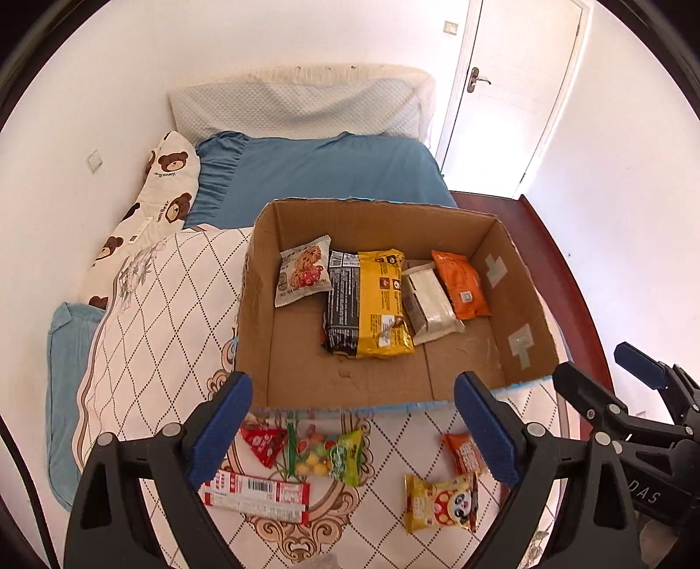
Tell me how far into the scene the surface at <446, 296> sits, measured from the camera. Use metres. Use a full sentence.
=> The surface at <446, 296> appears at a camera distance of 0.35m.
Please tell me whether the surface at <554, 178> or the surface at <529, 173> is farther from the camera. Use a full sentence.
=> Seen from the camera, of the surface at <554, 178> and the surface at <529, 173> the further one is the surface at <529, 173>.
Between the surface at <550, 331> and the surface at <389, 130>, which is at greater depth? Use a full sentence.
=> Depth comparison of the surface at <550, 331> and the surface at <389, 130>: the farther is the surface at <389, 130>.
